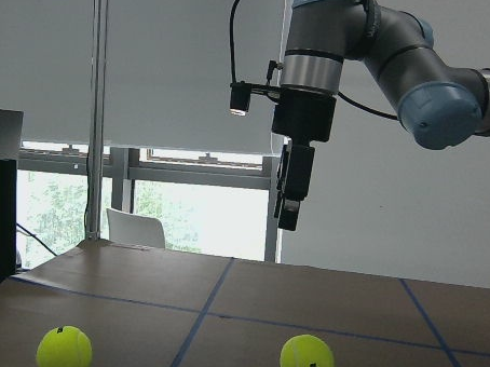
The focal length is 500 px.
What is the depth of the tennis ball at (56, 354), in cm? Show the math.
Actual span ≈ 6.8 cm
Edges: (36, 354), (91, 354)
Apparent span = 91 − 36 = 55 px
Distance from the camera = focal length × actual span / apparent span = 500 × 6.8 / 55 = 61.8 cm
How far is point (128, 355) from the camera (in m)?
0.717
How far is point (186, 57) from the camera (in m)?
2.422
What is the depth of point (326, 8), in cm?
58.6
